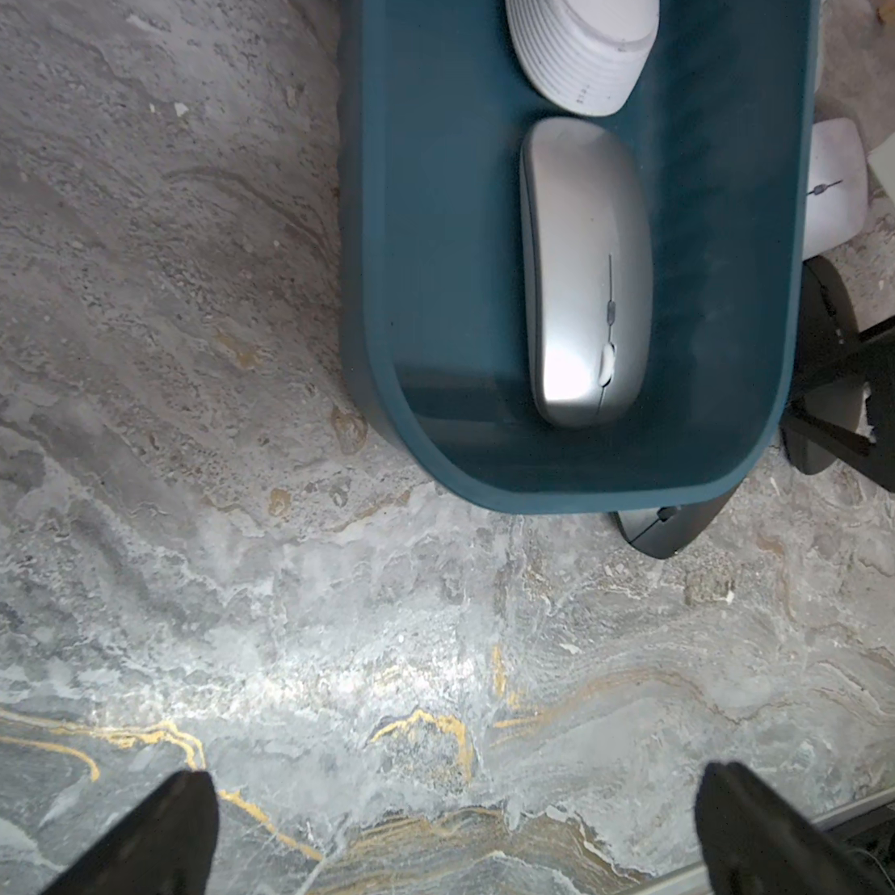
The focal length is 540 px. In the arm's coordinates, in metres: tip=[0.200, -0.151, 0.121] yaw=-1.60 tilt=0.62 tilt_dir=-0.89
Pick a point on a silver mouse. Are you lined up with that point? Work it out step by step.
Silver mouse: pixel (581, 191)
Where the gripper would land if lowered vertically: (311, 608)
Error right in the picture: about 0.092 m
Error up in the picture: about 0.138 m
Picture right, in the arm's axes = (cos(yaw), sin(yaw)) = (cos(-1.60), sin(-1.60)) = (-0.029, -1.000)
Picture up, in the arm's axes = (-sin(yaw), cos(yaw)) = (1.000, -0.029)
Move = error right * picture right + error up * picture up = 0.092 * (-0.029, -1.000) + 0.138 * (1.000, -0.029) = (0.135, -0.096) m
New position = tip + move = (0.200, -0.151) + (0.135, -0.096) = (0.335, -0.247) m
Distance to move = sqrt(0.135^2 + (-0.096)^2) = 0.166 m
Lined up (within 0.02 m)? 0.166 >= 0.02, so no
